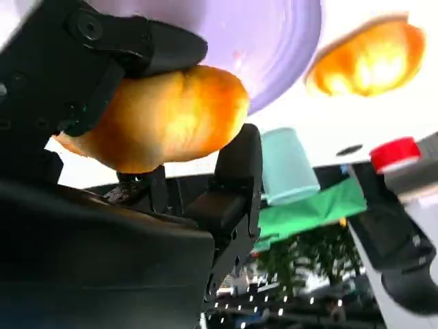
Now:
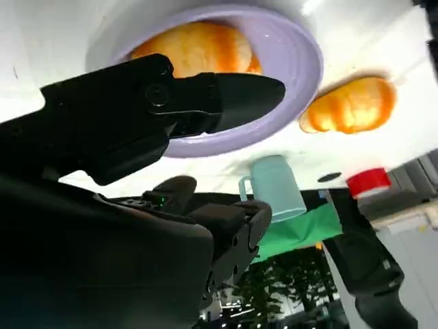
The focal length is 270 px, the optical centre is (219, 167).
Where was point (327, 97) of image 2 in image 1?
[338, 52]
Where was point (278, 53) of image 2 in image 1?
out of view
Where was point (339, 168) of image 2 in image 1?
[360, 140]
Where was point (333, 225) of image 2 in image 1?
[356, 201]
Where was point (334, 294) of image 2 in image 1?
[360, 269]
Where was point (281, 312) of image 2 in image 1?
[307, 286]
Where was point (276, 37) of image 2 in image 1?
out of view
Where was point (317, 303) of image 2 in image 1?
[344, 277]
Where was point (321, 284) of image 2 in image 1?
[347, 259]
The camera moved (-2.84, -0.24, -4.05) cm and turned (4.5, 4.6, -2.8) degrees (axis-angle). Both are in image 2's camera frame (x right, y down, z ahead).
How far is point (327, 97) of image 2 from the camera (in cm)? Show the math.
In image 1: (338, 52)
Lens distortion: small
With the camera's turn undone = (338, 52) rotated by (-4.5, -4.6, 2.8) degrees = (315, 84)
Parallax in y = 84 - 97 = -13 px
Pixels from centre = 84 - 167 = -83 px
Depth = (focal length × move down - pixels from centre × move ahead) / parallax = (270 × (-0.24) - (-83) × (-4.05)) / (-13) = (-64.8 - 336.15) / (-13) = -400.95 / (-13) = 30.8 cm
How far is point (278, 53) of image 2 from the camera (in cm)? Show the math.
In image 1: out of view, so can't triangulate
Depth ≈ 22.4 cm
